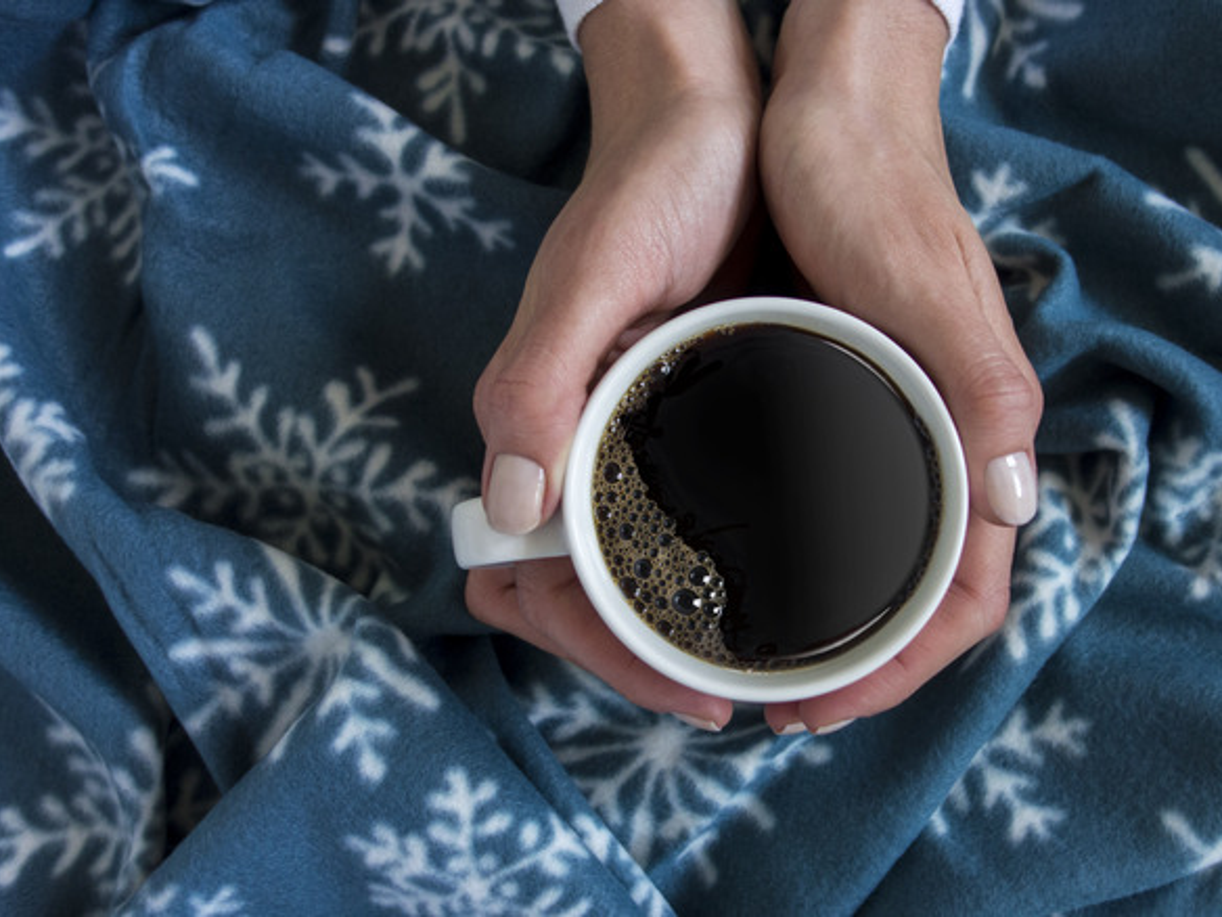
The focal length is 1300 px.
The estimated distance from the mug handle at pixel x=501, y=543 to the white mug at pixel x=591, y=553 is 0.020m.
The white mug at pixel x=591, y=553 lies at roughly 0.277m from the camera.
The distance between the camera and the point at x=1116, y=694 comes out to 0.343m.
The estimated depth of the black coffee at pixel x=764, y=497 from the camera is 0.314m.
